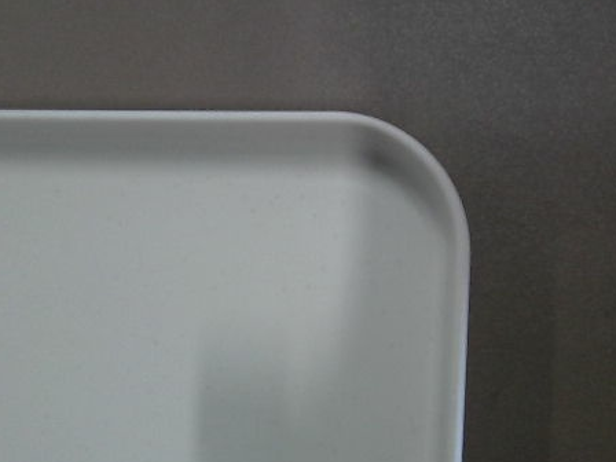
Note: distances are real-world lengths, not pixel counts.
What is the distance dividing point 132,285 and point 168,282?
1.0 centimetres

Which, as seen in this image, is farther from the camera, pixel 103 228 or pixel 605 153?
pixel 103 228

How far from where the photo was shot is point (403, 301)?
159 millimetres

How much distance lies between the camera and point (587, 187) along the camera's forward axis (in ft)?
0.493

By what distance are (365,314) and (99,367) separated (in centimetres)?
7.3

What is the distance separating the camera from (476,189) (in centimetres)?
15.7

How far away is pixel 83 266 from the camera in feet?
0.585

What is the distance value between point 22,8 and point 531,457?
7.47 inches

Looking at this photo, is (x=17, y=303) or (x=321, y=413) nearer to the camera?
(x=321, y=413)

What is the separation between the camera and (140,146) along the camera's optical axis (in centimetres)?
17.8

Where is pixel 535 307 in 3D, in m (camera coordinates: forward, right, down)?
(0.150, 0.055, 0.019)

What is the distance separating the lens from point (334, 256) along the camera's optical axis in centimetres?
16.4

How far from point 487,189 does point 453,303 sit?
0.030m

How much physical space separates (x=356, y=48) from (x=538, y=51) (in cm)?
4.7

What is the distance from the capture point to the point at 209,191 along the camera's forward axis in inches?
6.83

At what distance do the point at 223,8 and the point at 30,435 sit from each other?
0.127 meters

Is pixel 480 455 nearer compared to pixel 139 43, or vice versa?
pixel 480 455

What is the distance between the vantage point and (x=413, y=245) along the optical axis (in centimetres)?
16.0

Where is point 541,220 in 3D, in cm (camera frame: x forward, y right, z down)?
(15.2, 5.7, -0.3)

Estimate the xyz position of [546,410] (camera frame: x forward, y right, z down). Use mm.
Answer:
(146, 57, 43)

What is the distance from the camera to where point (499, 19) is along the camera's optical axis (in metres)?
0.161
